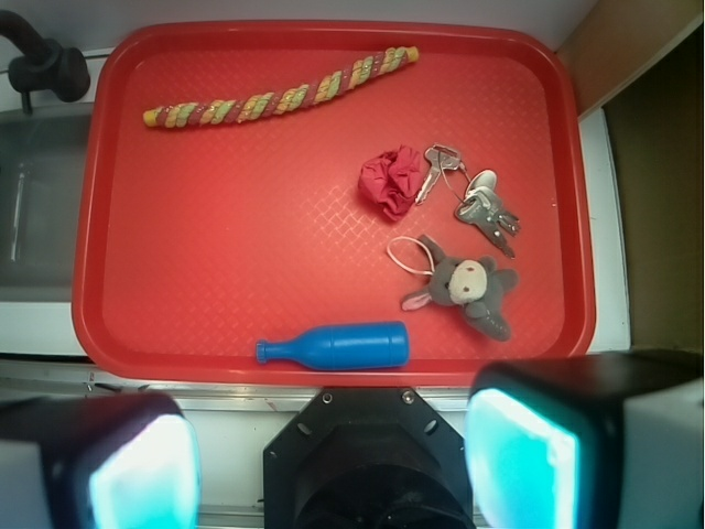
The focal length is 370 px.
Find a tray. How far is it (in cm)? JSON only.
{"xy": [228, 236], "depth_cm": 29.2}
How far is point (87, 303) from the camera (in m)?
0.273
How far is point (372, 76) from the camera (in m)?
0.301
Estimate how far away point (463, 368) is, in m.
0.277
